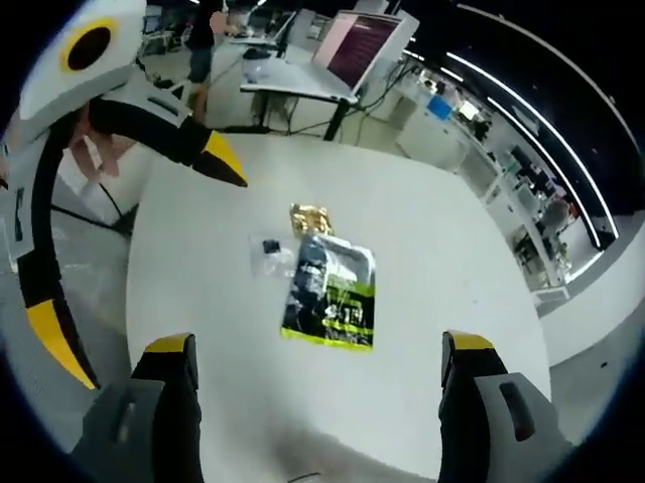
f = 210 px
(1) For this image, is the camera closer to the spot at pixel x=192, y=366 or not, when compared with the spot at pixel x=374, y=120?
Solution: yes
(2) Check whether the spot at pixel x=367, y=114 lies at a greater depth than the spot at pixel x=279, y=270.
Solution: yes
(3) Depth order question: does the spot at pixel x=341, y=278 come after the spot at pixel x=223, y=124 going away from the camera?
Solution: no
(4) dist the spot at pixel x=404, y=332 to the spot at pixel x=192, y=366? Give it in inches.
Solution: 11.1 in
